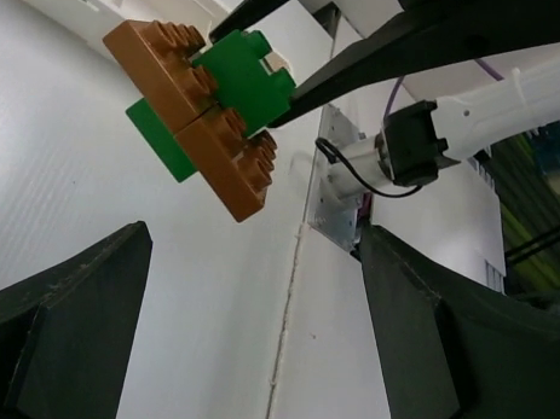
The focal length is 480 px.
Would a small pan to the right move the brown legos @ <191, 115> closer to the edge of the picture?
yes

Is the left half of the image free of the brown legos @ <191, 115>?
no

